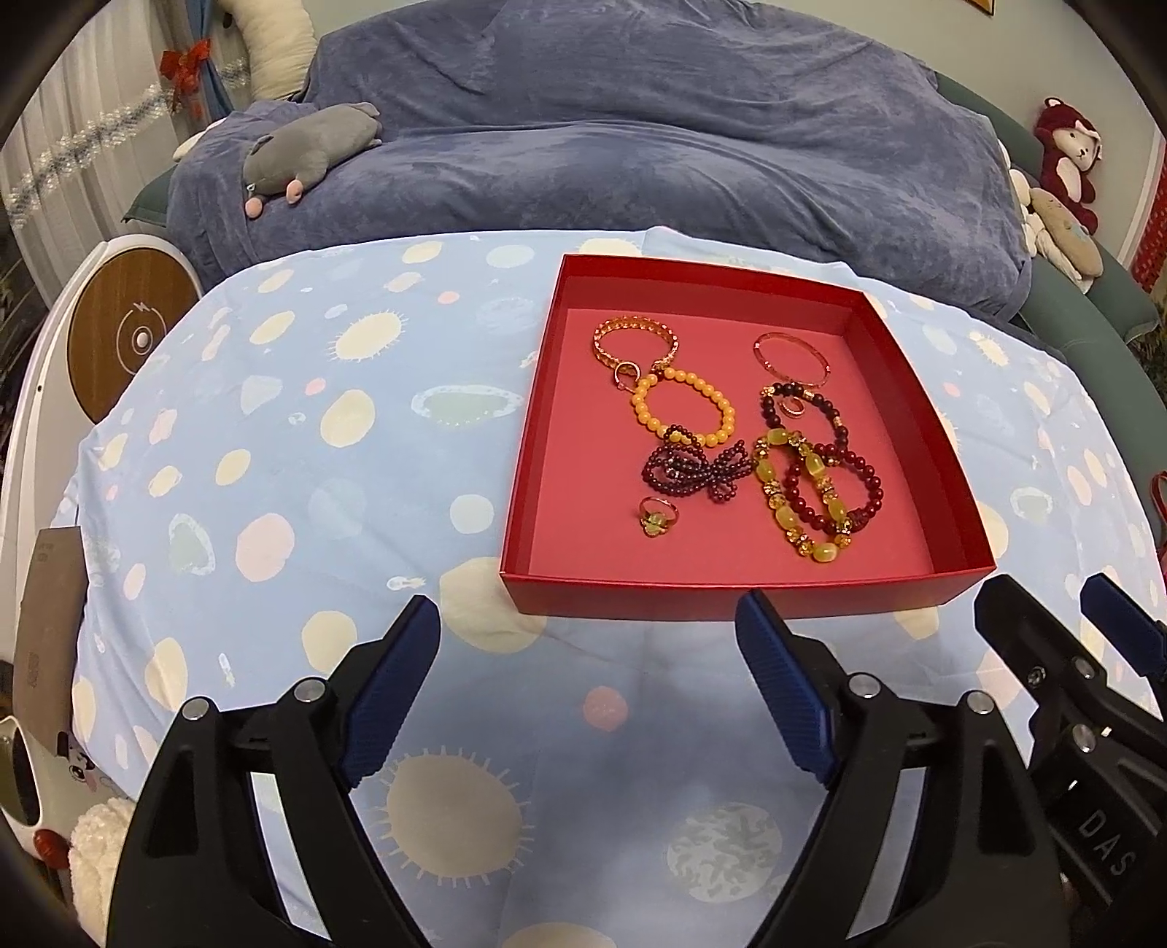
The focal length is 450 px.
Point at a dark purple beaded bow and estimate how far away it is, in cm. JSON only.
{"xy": [678, 469], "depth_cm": 24.2}
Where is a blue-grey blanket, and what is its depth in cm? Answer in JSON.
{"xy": [723, 119], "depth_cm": 84.0}
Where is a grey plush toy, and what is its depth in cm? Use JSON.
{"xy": [289, 159], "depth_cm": 67.1}
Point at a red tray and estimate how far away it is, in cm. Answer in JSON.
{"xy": [577, 551], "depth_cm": 21.7}
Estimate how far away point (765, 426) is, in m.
0.265
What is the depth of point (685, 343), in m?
0.309
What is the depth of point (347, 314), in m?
0.345
